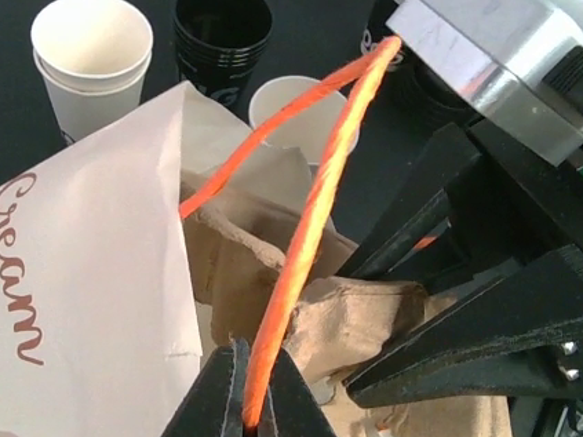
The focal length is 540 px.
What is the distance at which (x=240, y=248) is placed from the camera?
172 mm

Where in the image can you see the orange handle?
[308,221]

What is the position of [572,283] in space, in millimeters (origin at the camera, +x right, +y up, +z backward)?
(69, -16, -140)

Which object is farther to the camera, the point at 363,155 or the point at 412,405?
the point at 363,155

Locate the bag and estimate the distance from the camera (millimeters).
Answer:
(39, 309), 165 millimeters

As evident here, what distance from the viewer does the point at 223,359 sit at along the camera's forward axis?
85 millimetres

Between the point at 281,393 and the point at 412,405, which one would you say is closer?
the point at 281,393

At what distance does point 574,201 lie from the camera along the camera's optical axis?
0.494ft

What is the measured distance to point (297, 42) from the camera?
0.61 metres

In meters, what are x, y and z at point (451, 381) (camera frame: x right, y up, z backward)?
(0.049, -0.050, -0.174)

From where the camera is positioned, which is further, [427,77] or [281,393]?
[427,77]

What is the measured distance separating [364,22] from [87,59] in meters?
0.37

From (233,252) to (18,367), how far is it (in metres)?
0.07

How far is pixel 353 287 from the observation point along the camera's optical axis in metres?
0.17

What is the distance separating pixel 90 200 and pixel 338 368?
0.309 ft

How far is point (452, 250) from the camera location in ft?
0.67

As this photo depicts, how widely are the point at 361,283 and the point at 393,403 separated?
0.126 ft

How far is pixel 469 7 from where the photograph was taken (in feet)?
0.38

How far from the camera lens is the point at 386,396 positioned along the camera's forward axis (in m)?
0.17
